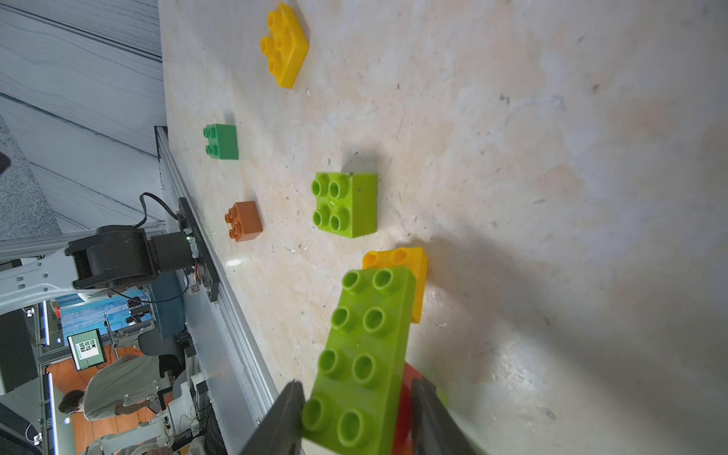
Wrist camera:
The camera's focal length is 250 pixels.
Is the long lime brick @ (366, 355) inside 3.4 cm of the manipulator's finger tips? Yes.
